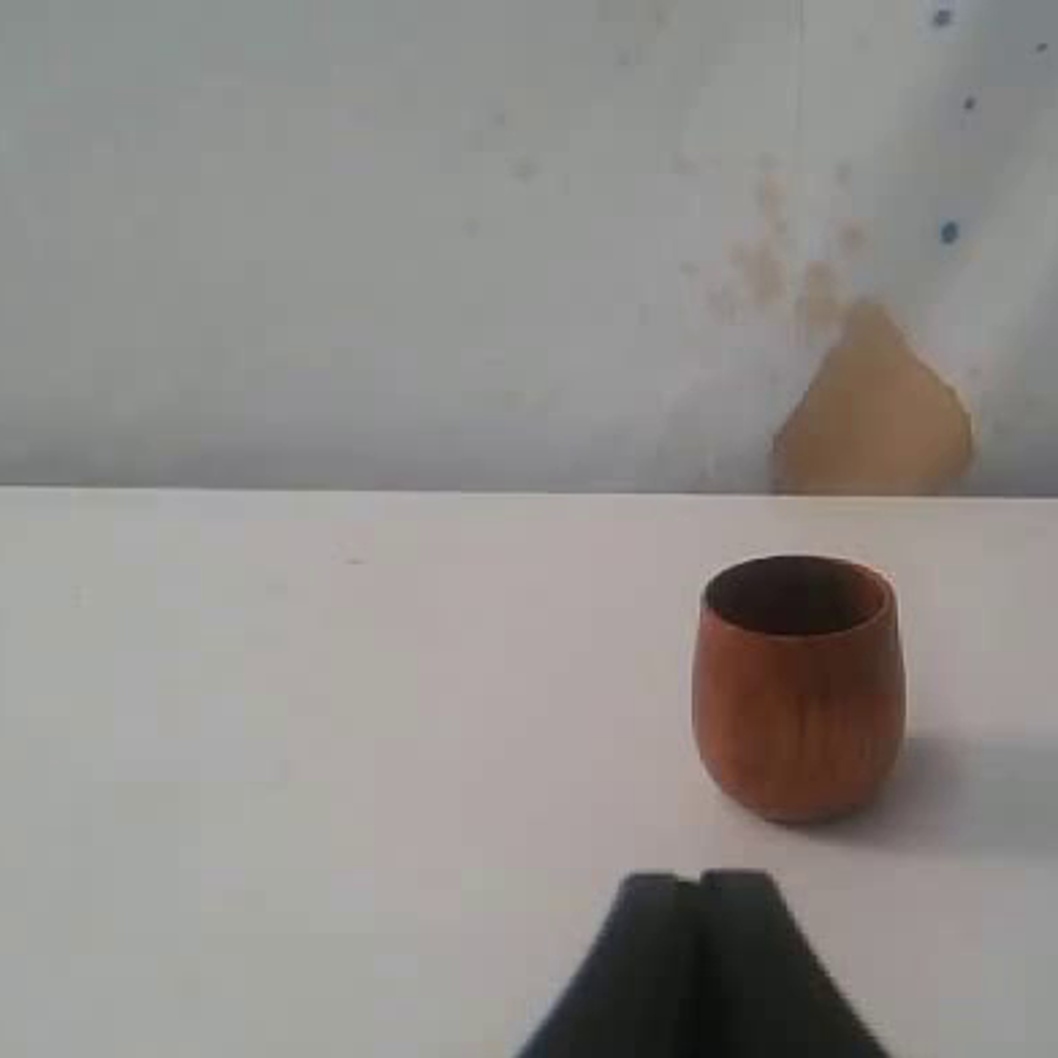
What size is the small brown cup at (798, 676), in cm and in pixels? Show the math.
Physical size ≈ 9.6 cm
Endpoints: (798, 557), (798, 823)
Size in pixels = 823 - 557 = 266 px
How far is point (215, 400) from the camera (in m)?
0.794
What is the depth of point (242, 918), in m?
0.423
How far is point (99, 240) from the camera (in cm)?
75.7
